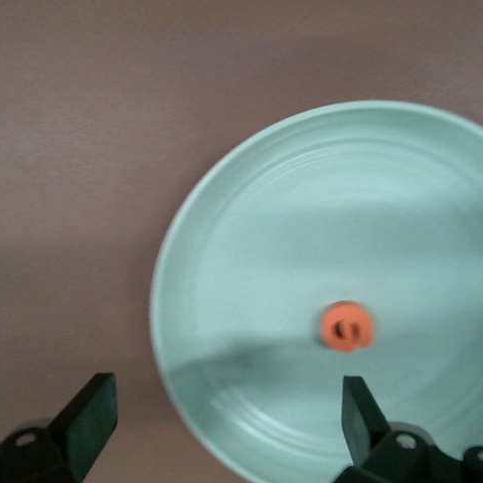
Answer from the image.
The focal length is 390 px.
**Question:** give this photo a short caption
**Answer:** small orange object on a pale green plate

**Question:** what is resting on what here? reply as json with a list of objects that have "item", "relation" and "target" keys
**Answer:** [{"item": "small orange round object", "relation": "on", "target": "pale green plate"}, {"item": "pale green plate", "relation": "on", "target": "brown surface"}]

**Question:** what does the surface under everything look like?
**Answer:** it's a plain, smooth brown surface.

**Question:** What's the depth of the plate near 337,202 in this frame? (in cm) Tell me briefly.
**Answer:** 19.3 cm.

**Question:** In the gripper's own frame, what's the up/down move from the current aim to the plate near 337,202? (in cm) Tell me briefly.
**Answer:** Moving 7.6 cm up aligns it.

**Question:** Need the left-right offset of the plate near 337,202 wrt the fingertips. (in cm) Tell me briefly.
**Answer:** Best guess: 5.0 cm right.

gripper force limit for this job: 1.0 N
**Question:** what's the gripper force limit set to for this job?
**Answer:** the gripper force limit is 1.0 N.

